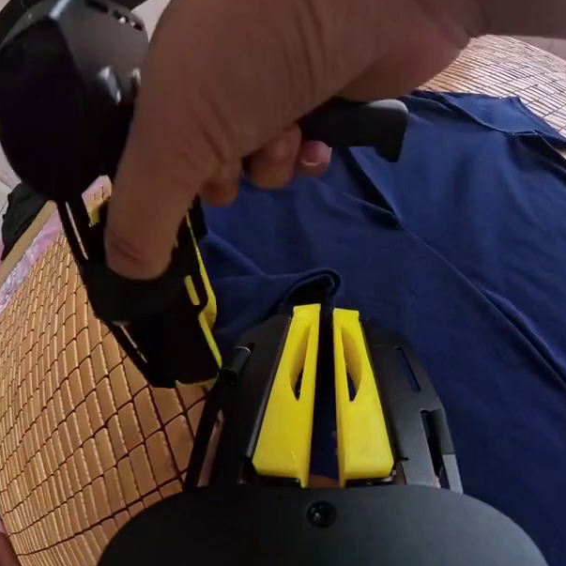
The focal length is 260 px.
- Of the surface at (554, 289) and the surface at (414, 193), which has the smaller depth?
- The surface at (554, 289)
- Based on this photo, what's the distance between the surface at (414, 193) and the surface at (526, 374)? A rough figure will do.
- 7 inches
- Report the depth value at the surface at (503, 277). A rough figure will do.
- 6 inches
